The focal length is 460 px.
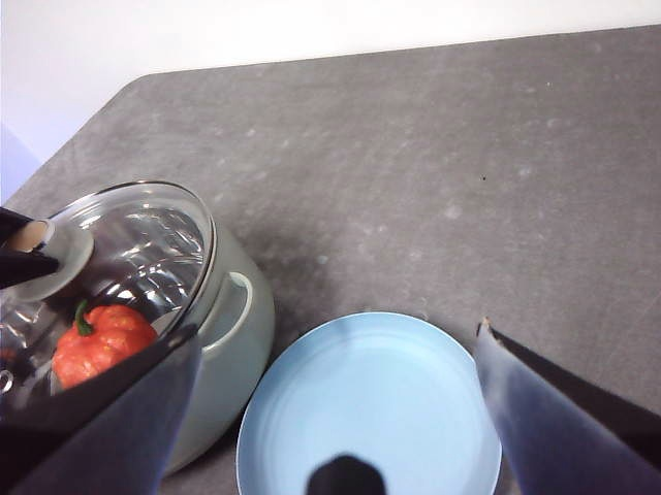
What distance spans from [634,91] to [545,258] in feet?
0.825

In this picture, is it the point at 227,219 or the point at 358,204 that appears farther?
the point at 227,219

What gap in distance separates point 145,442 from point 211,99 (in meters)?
0.814

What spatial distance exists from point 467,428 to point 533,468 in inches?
10.35

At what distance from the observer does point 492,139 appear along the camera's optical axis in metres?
0.538

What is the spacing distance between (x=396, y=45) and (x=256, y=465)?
0.635 metres

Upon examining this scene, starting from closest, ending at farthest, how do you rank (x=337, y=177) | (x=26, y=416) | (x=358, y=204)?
(x=26, y=416), (x=358, y=204), (x=337, y=177)

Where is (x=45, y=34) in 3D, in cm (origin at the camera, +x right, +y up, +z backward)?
(-62.7, 45.4, -99.6)

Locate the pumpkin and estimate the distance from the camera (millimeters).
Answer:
(101,341), 371 millimeters

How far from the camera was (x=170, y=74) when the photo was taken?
0.964m

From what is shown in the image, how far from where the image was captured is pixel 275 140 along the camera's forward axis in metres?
0.679

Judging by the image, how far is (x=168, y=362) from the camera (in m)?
0.106

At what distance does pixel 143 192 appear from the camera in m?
0.437

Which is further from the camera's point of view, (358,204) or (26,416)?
(358,204)

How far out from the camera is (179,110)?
843 millimetres

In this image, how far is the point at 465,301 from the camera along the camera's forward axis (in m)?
0.416

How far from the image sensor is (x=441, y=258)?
1.487ft

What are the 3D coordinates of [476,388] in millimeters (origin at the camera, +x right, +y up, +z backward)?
(104, -107, -352)
